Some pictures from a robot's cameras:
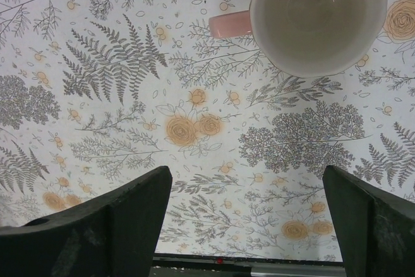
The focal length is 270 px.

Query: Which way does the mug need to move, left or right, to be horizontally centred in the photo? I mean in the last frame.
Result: Left
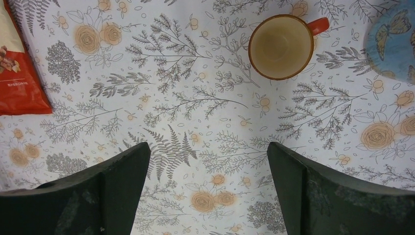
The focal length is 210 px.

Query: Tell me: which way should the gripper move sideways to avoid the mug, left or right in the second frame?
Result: Left
